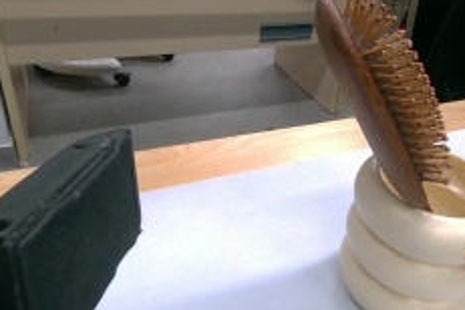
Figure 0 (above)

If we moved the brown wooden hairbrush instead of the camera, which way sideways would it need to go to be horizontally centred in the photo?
left
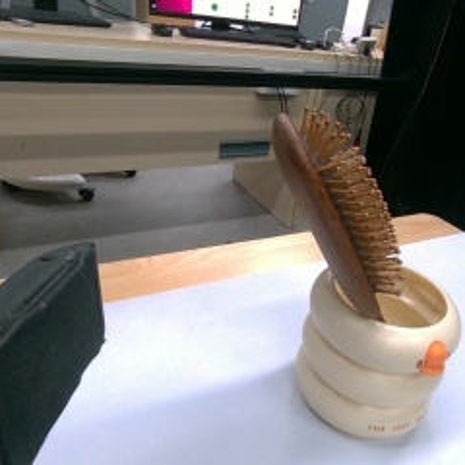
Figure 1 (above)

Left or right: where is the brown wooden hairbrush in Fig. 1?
right
